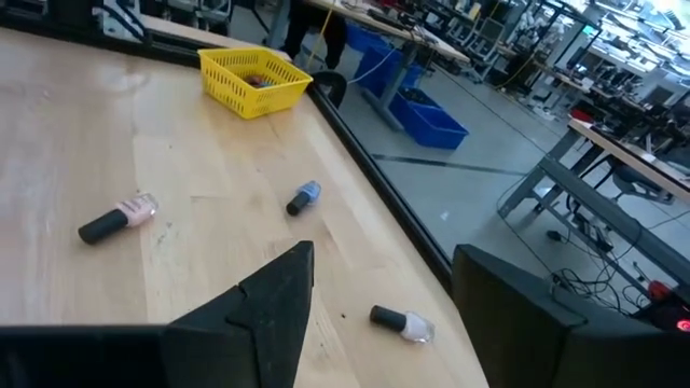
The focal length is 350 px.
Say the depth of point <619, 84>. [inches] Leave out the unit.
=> 161.8
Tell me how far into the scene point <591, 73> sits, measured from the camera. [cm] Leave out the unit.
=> 431.4
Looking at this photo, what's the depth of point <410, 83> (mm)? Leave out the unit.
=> 3551
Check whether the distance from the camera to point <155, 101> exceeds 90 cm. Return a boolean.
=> false
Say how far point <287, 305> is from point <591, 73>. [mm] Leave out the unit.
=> 5476
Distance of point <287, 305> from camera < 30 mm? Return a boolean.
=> false
